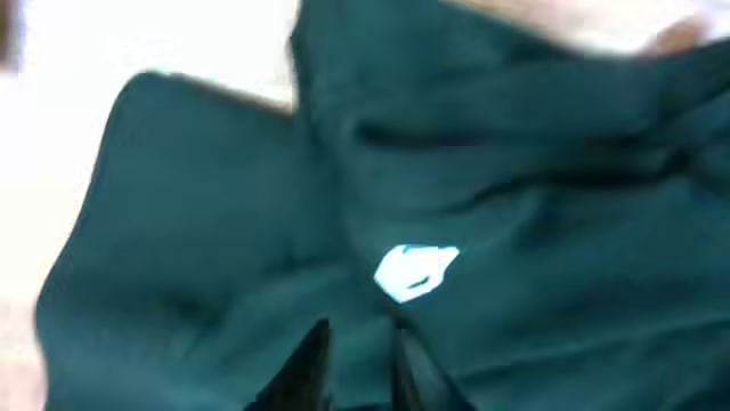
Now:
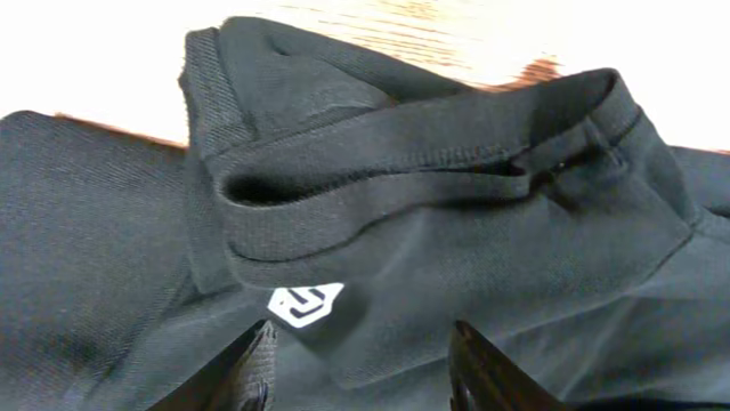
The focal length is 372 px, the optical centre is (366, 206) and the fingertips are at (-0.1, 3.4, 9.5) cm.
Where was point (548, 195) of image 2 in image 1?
[688, 173]
